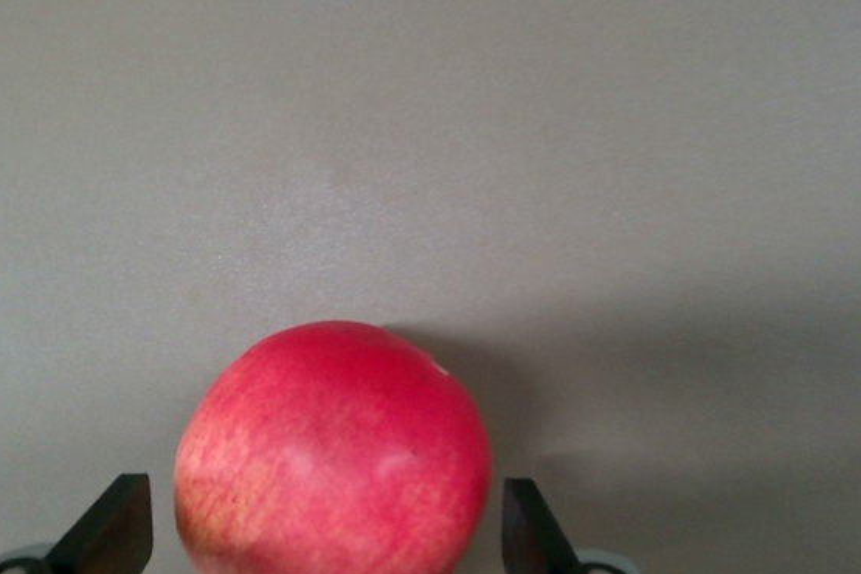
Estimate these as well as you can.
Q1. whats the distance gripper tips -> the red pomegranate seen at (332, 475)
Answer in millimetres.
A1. Approximately 47 millimetres.

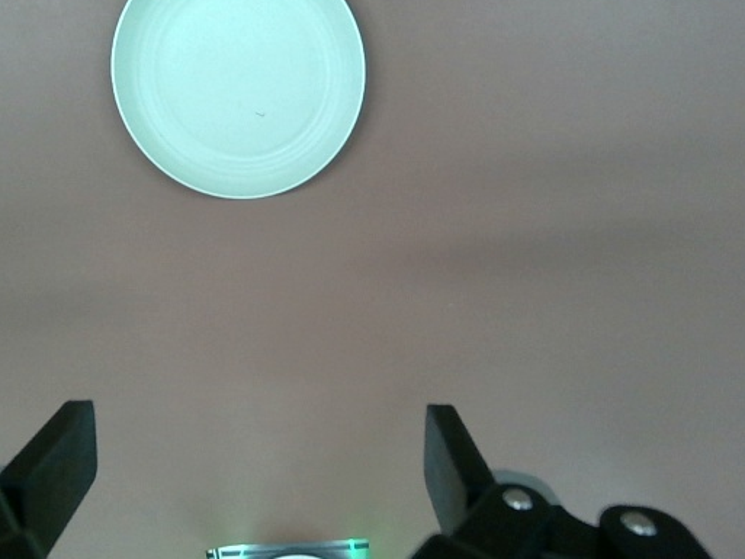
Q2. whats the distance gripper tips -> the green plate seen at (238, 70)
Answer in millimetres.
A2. Approximately 406 millimetres.

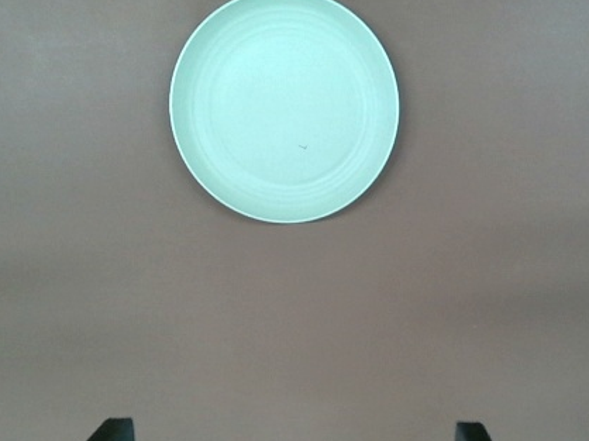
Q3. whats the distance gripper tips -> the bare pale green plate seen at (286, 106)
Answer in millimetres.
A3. Approximately 439 millimetres.

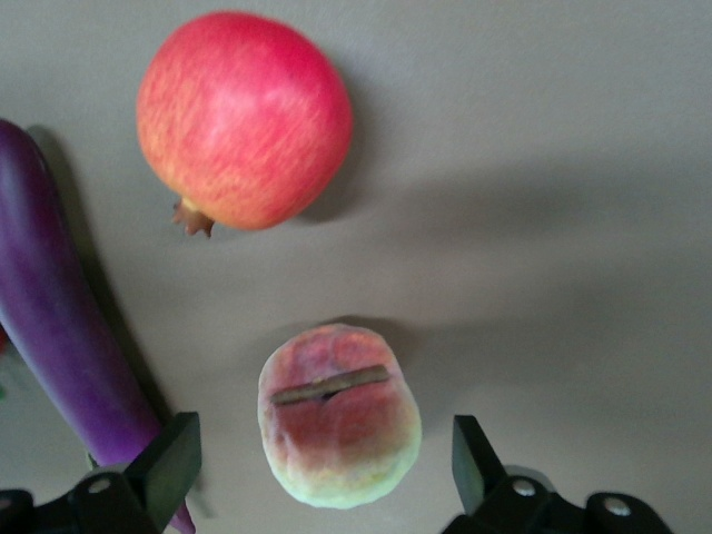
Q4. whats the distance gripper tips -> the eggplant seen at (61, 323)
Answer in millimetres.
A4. Approximately 144 millimetres.

